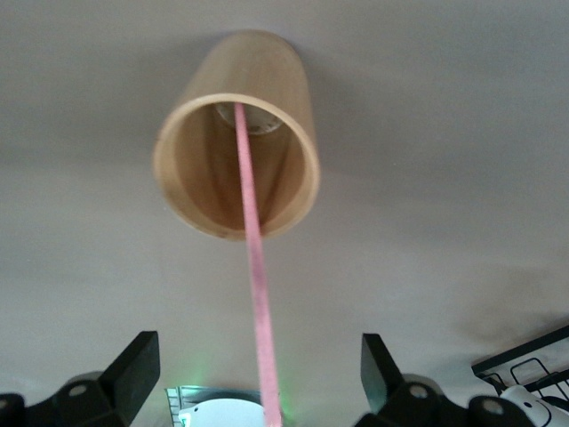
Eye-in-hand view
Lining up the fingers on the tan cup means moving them 0.5 cm left and 13.0 cm up.
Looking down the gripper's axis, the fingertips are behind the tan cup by 1.8 cm.
